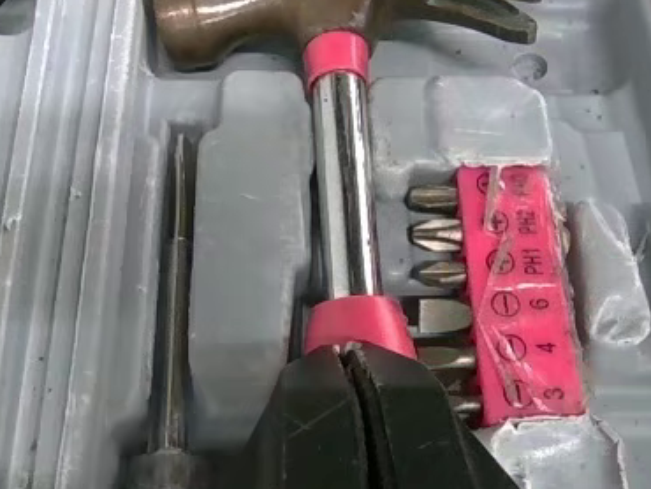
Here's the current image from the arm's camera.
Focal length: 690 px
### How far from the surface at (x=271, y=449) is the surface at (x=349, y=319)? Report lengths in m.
0.044

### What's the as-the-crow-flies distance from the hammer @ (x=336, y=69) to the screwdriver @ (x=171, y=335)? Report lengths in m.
0.060

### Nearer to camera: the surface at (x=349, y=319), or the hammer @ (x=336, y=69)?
surface at (x=349, y=319)

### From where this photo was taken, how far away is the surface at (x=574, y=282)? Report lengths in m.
0.125

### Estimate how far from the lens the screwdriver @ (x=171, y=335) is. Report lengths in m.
0.113

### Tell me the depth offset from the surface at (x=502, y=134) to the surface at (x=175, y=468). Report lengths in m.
-0.031

